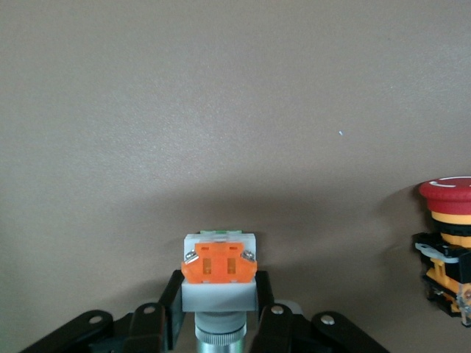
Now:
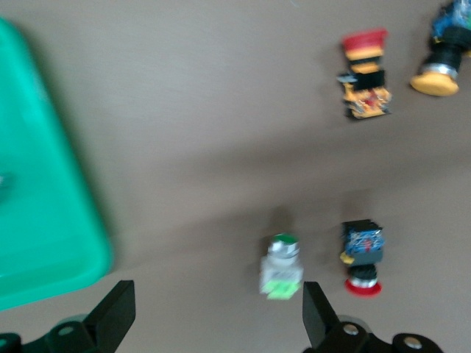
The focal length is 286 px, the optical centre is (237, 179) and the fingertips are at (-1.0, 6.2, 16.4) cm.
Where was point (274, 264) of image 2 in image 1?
out of view
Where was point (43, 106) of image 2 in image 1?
out of view
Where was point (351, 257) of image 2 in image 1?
out of view
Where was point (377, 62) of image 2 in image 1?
out of view
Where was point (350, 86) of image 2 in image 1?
[443, 264]
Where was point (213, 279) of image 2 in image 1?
out of view
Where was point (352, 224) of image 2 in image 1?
out of view
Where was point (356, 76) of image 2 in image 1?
[457, 254]
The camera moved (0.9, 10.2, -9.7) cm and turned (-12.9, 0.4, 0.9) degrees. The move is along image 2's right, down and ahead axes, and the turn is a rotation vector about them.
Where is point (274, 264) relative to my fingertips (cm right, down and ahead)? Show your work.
Same point in image 1: out of view, so can't triangulate
Depth by eye: about 30.1 cm
Right of the camera = (x - centre x) * depth / focal length = (274 - 237) * 30.1 / 286 = 3.9 cm
Down from the camera = (y - centre y) * depth / focal length = (264 - 179) * 30.1 / 286 = 8.9 cm
From the fingertips = (right, down, depth) - fingertips = (3.9, 8.9, 30.1) - (-1.0, 6.2, 16.4) = (4.9, 2.7, 13.7) cm
Between the fingers? no
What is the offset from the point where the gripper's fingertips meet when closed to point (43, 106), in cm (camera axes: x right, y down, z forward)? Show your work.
Same point in image 1: out of view, so can't triangulate
Depth by eye: about 24.4 cm
Right of the camera: about -16.8 cm
Down from the camera: about -6.3 cm
From the fingertips = (right, down, depth) - fingertips = (-16.8, -6.3, 24.4) - (-1.0, 6.2, 16.4) = (-15.8, -12.5, 8.0) cm
Between the fingers? no
